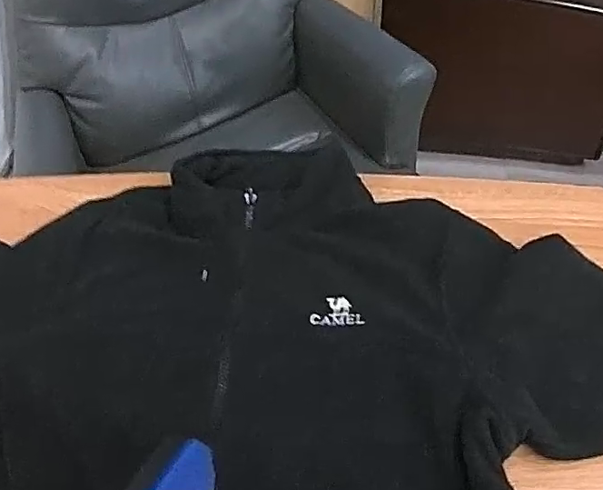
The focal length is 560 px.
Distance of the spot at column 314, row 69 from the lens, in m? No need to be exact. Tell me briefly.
Looks like 1.09 m.
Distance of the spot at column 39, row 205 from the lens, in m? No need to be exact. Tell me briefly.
Looks like 0.61 m.
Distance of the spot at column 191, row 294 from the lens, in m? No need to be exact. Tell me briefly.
Looks like 0.51 m.
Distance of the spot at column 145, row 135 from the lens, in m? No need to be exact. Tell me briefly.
Looks like 1.06 m.
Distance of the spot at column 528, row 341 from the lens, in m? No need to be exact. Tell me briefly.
Looks like 0.44 m.
